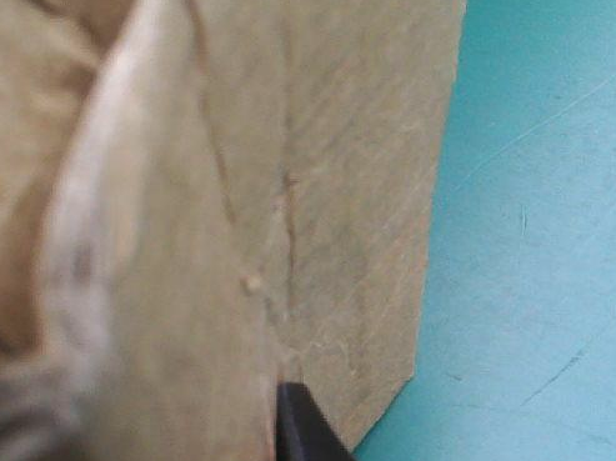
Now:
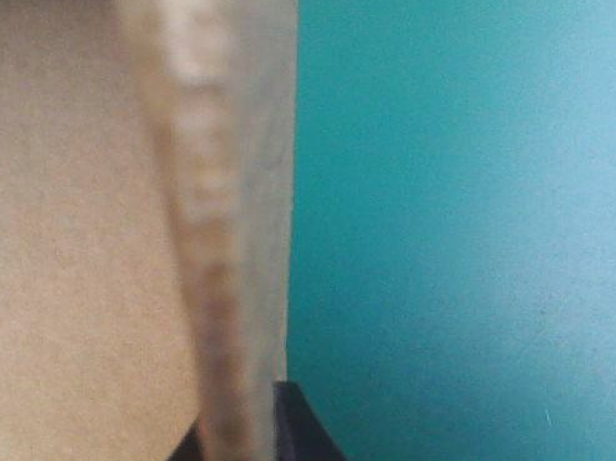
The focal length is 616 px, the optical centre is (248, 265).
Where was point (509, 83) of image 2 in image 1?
out of view
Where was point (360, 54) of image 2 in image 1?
out of view
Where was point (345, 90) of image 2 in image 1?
out of view
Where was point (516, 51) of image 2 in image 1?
out of view
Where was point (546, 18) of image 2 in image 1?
out of view
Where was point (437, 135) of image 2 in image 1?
out of view
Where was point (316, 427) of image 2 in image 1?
on the gripper
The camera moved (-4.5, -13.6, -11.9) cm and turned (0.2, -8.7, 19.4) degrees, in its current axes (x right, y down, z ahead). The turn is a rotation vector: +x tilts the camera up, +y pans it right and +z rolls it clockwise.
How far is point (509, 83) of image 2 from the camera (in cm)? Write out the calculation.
In image 1: out of view, so can't triangulate
Depth by eye ≈ 37.9 cm
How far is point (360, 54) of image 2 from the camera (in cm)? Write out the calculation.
In image 1: out of view, so can't triangulate
Depth by eye ≈ 43.9 cm
